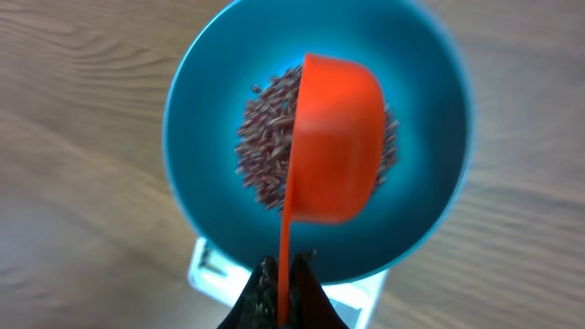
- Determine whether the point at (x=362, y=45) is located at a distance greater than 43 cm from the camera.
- no
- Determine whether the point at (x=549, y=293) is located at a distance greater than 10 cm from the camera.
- yes
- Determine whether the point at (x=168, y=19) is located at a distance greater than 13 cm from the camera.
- yes
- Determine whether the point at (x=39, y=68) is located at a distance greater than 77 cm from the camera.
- no
